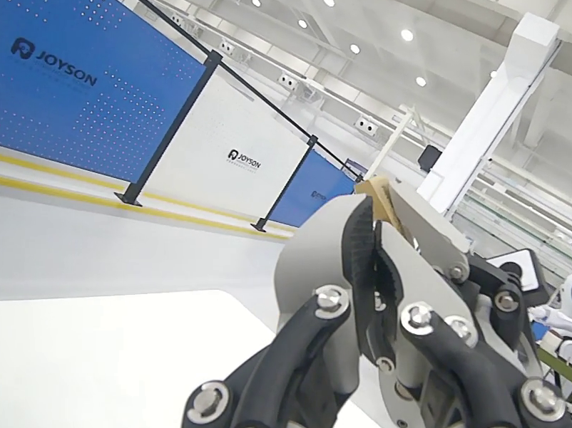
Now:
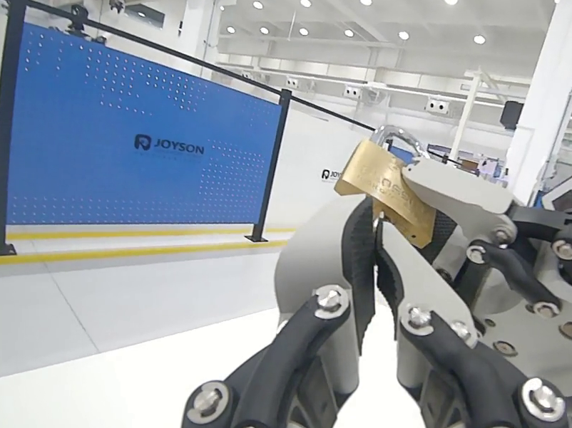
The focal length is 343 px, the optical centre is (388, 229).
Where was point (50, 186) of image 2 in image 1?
out of view
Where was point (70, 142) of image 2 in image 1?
out of view
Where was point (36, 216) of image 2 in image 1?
out of view
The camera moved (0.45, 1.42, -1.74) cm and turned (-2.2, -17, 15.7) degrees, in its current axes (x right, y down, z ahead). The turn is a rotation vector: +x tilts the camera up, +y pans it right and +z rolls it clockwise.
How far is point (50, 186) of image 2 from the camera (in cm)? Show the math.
Match in image 1: out of view, so can't triangulate
Depth ≈ 141.4 cm
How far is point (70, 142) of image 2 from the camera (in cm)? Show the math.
Match in image 1: out of view, so can't triangulate
Depth ≈ 143.3 cm
